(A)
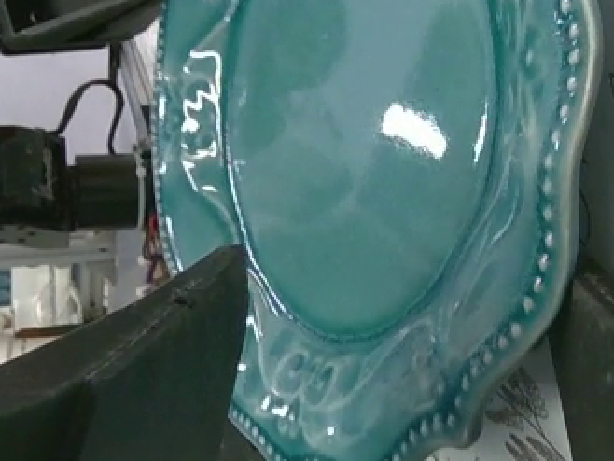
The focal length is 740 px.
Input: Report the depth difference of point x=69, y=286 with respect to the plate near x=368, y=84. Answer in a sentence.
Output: From the viewpoint, point x=69, y=286 is farther than the plate near x=368, y=84 by approximately 1023 millimetres.
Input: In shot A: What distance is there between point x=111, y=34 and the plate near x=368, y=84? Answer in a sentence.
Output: The actual distance between point x=111, y=34 and the plate near x=368, y=84 is close to 153 millimetres.
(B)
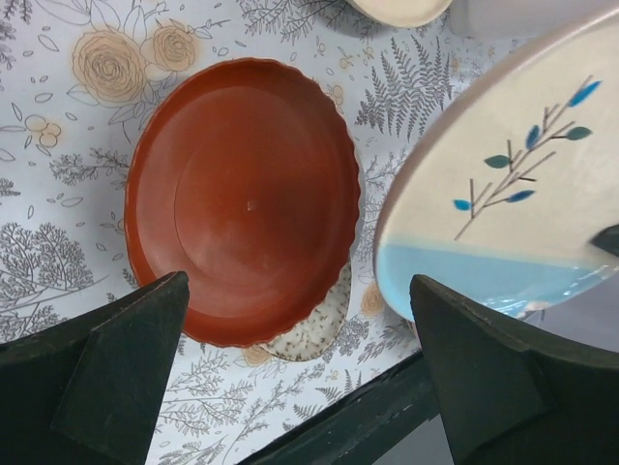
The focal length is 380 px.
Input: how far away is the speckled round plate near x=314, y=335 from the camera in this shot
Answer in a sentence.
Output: The speckled round plate near x=314, y=335 is at a depth of 299 millimetres.
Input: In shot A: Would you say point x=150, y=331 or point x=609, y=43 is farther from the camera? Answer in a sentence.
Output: Between point x=150, y=331 and point x=609, y=43, the greater distance from the camera belongs to point x=609, y=43.
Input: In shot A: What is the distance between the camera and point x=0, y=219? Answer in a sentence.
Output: The photo places point x=0, y=219 at a depth of 545 millimetres.
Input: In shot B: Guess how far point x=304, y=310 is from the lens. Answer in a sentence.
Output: The distance from the camera to point x=304, y=310 is 273 millimetres.
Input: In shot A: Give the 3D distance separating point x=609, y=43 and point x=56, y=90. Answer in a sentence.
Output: The straight-line distance between point x=609, y=43 and point x=56, y=90 is 821 millimetres.
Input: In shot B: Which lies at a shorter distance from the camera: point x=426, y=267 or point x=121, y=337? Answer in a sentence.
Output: Point x=426, y=267 and point x=121, y=337 differ in depth, and the closer of them is point x=121, y=337.
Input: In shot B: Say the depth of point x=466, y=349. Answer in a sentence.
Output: The distance between the lens and point x=466, y=349 is 99 millimetres.
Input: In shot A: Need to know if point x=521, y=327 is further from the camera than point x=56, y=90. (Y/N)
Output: N
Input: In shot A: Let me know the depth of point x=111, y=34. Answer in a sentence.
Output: Point x=111, y=34 has a depth from the camera of 304 millimetres.
